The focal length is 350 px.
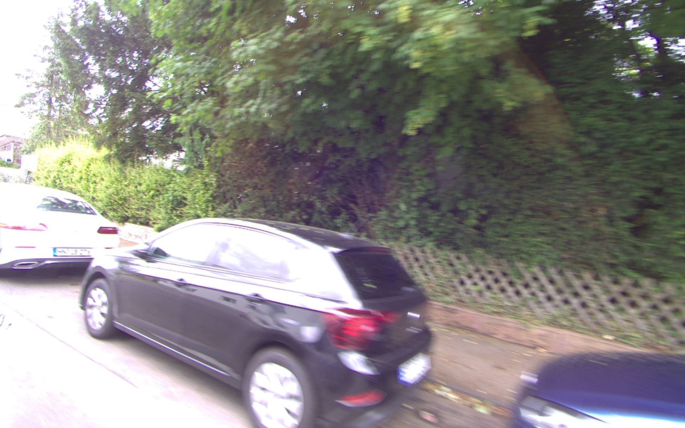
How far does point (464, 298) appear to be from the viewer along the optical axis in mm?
5414

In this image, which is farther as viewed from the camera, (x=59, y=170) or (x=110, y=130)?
(x=59, y=170)

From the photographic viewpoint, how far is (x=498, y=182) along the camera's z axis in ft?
16.6

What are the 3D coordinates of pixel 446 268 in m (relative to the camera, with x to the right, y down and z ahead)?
(1.61, 0.69, 5.55)

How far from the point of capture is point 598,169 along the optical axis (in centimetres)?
448

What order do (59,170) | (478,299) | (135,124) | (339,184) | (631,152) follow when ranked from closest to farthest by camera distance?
(631,152) → (478,299) → (339,184) → (135,124) → (59,170)

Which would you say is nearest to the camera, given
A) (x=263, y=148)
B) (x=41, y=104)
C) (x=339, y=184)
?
(x=339, y=184)

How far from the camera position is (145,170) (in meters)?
9.84

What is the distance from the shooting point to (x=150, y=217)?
32.1 feet

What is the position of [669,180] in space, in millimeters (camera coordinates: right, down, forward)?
(3868, -496, 4185)

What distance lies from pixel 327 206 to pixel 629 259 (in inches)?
187

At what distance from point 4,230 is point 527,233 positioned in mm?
7428

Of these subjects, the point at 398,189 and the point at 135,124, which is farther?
the point at 135,124

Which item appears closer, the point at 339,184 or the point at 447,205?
the point at 447,205

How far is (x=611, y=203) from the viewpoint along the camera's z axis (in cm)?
447

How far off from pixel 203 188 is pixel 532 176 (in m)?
6.82

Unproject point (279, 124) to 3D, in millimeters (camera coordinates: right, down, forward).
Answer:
(-960, -1427, 5269)

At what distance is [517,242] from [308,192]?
438 centimetres

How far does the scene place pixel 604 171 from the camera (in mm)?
4473

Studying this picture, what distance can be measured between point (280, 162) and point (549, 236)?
5.11 meters

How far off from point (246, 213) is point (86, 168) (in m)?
7.32

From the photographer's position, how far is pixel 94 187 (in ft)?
37.0

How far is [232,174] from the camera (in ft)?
26.1
